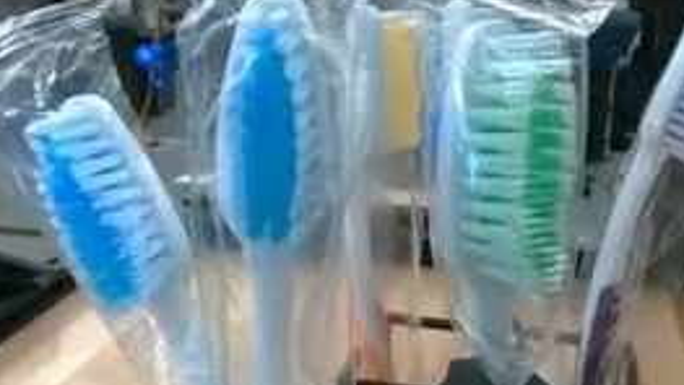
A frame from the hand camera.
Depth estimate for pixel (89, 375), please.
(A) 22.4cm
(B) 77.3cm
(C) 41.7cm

C

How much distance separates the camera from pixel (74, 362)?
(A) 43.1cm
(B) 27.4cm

A

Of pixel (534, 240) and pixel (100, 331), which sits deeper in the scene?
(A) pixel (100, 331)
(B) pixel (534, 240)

A

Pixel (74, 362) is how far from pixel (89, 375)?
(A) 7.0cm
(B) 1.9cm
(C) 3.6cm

B

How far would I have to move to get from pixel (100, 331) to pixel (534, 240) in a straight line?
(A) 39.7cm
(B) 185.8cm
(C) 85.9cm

A

